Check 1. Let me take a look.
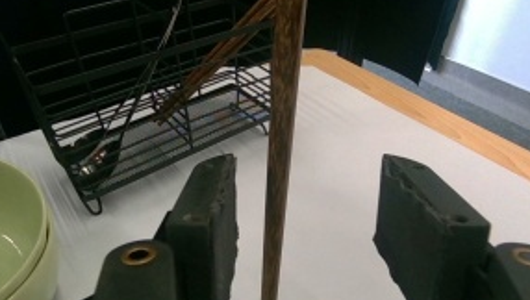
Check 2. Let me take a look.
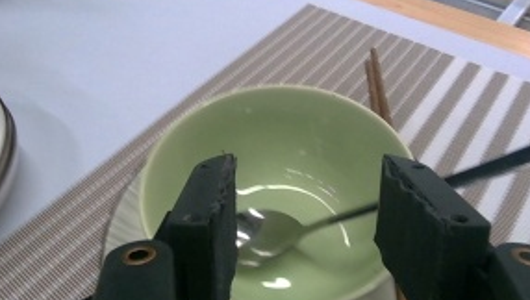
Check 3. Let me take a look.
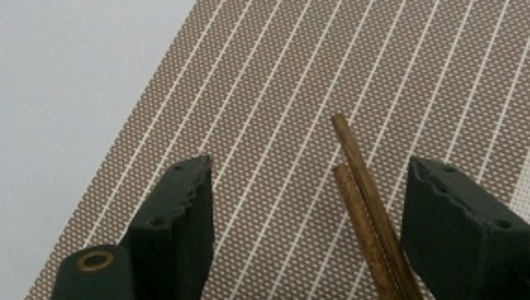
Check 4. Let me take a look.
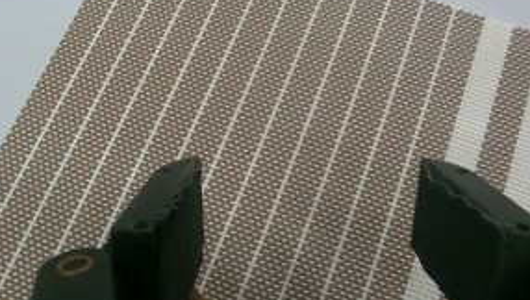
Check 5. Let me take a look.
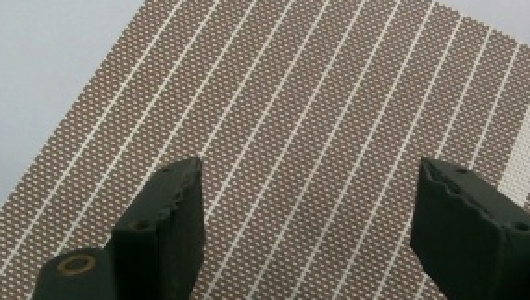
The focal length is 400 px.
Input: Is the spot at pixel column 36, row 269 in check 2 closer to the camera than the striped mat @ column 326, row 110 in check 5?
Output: no
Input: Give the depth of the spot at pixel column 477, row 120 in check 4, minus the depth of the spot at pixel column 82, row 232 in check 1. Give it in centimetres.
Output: -18.8 cm
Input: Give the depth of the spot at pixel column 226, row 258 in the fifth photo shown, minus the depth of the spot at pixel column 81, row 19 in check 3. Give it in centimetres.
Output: -6.4 cm
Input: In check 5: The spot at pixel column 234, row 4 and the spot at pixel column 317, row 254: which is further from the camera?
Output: the spot at pixel column 234, row 4
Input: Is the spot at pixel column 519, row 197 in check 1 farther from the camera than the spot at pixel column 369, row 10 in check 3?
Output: yes
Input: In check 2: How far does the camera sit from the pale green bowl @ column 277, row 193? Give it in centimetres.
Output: 23.5 cm
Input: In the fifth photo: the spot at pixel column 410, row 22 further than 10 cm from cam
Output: yes
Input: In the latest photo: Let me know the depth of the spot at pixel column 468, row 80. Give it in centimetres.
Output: 15.6 cm
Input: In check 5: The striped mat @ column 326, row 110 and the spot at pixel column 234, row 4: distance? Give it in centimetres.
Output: 5.6 cm
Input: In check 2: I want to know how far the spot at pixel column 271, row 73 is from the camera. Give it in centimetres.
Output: 33.7 cm
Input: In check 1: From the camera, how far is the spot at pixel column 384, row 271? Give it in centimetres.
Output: 30.1 cm
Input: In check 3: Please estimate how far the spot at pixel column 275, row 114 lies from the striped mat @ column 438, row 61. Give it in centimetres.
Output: 6.8 cm
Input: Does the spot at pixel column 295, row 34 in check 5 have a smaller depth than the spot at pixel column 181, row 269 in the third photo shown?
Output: no
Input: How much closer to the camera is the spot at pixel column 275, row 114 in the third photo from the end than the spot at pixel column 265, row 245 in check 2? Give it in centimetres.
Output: 3.8 cm
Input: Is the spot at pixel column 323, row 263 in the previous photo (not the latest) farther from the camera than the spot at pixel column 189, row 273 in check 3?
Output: yes
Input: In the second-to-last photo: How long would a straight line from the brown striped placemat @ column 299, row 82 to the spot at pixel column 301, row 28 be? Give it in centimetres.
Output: 2.3 cm
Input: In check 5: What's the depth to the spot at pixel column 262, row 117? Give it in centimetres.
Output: 14.9 cm
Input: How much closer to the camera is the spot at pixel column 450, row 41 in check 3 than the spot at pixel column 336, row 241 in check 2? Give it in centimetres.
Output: 5.3 cm
